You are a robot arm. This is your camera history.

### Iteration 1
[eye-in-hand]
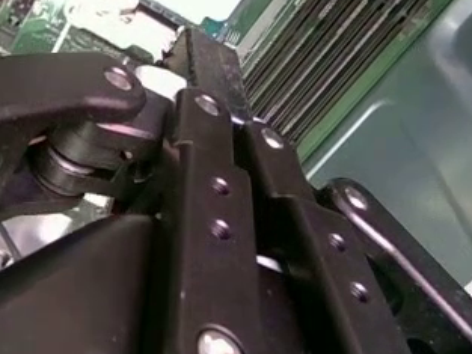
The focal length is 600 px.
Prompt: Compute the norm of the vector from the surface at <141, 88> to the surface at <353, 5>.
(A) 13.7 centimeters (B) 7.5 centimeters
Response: (A) 13.7 centimeters

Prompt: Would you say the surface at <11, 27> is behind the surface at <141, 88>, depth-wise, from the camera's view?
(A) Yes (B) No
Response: (A) Yes

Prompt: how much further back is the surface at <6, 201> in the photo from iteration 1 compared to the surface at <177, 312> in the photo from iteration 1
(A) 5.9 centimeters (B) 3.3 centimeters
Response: (B) 3.3 centimeters


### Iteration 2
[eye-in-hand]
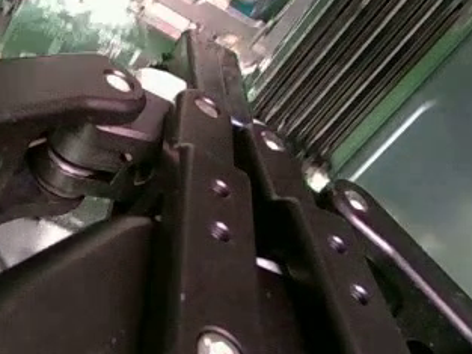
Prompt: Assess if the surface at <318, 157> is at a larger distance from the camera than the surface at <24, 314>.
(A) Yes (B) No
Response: (A) Yes

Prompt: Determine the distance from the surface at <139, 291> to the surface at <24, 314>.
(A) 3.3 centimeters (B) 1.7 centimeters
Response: (B) 1.7 centimeters

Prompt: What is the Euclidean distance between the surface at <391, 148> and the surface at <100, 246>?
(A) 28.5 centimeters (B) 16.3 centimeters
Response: (B) 16.3 centimeters


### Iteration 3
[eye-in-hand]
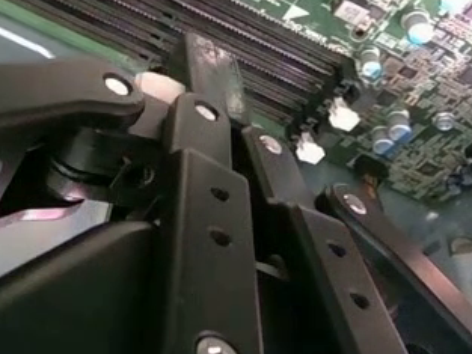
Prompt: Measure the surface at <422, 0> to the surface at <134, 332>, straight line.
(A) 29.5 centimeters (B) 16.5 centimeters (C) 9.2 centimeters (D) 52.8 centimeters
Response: (B) 16.5 centimeters

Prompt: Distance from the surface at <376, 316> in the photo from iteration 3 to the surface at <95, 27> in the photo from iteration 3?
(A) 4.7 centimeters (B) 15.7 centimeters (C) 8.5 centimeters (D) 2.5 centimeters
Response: (B) 15.7 centimeters

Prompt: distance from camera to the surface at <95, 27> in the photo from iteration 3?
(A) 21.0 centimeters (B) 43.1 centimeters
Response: (A) 21.0 centimeters

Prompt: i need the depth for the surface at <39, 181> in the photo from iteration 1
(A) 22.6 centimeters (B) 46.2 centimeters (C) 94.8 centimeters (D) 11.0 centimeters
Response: (D) 11.0 centimeters

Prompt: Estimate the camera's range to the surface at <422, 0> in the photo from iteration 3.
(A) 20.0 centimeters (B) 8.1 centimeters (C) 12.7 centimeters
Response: (A) 20.0 centimeters

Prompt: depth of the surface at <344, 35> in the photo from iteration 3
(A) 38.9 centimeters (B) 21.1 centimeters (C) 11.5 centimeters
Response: (B) 21.1 centimeters

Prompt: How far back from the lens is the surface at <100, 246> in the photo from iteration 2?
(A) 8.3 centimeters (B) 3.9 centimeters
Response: (A) 8.3 centimeters

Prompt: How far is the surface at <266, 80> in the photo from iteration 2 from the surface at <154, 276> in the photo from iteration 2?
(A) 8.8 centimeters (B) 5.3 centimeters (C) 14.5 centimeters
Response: (C) 14.5 centimeters

